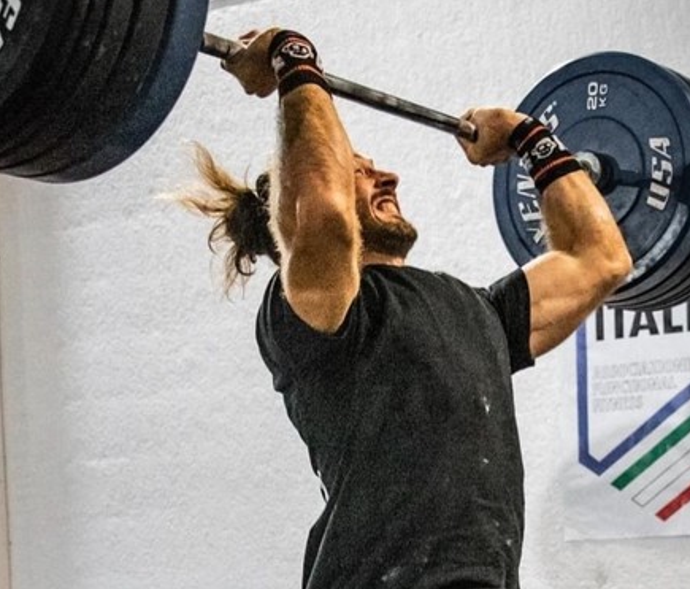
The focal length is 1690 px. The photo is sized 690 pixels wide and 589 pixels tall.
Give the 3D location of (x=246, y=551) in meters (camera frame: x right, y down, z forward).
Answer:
(-0.25, 0.66, 4.33)

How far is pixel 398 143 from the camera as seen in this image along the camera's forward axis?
4.19m

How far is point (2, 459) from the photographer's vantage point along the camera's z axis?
481 cm

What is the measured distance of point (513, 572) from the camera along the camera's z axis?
93.6 inches

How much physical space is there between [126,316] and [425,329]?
7.67 ft

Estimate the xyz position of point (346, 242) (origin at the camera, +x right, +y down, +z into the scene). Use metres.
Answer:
(0.00, -0.07, 2.26)

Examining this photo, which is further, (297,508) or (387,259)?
(297,508)

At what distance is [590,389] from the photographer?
3.83 metres

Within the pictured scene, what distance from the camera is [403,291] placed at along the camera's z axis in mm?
2428

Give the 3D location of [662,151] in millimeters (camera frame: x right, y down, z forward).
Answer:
(583, -262, 3093)

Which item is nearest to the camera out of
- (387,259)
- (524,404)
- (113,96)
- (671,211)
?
(113,96)

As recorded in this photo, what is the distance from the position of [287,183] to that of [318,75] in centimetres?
19

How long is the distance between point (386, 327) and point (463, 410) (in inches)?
6.2

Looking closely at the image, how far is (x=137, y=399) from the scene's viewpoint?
15.0ft

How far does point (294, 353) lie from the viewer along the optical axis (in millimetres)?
2356

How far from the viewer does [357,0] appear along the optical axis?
14.0 ft

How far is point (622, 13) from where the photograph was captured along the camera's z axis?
12.6 feet

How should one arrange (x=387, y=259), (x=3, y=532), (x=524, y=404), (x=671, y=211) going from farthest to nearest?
(x=3, y=532)
(x=524, y=404)
(x=671, y=211)
(x=387, y=259)

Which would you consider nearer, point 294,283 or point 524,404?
point 294,283

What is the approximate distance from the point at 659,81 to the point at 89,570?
7.47 ft

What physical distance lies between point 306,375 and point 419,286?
0.71ft

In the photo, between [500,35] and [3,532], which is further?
[3,532]

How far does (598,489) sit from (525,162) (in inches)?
45.9
